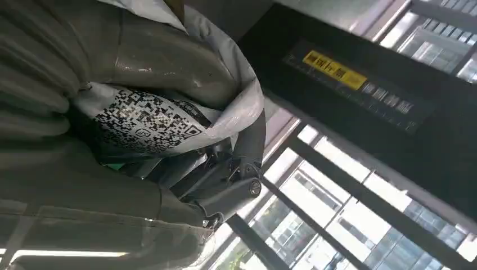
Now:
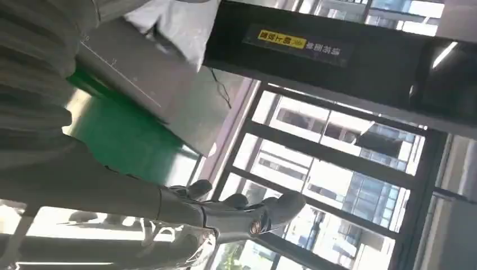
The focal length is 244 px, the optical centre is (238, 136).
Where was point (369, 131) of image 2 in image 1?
hidden
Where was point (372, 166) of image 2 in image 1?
[416, 229]
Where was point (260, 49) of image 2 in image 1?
[301, 75]
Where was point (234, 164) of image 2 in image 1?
[265, 174]
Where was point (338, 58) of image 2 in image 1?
[405, 118]
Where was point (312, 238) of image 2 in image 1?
out of view
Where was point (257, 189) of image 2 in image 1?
[281, 207]
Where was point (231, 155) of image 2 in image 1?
[265, 164]
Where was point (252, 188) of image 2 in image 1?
[277, 205]
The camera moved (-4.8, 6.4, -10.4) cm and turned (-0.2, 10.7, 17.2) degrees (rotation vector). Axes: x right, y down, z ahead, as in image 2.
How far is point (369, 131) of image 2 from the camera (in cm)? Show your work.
Match in image 1: hidden, so can't triangulate
Estimated depth ≈ 277.2 cm
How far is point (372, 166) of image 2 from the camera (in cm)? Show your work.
Match in image 1: (416, 229)
Lens distortion: small
Without the rotation = (416, 229) rotated by (0.2, -10.7, -17.2) degrees = (371, 174)
Shift in y = 174 - 166 = 8 px, too small to triangulate
Estimated depth ≈ 254.7 cm
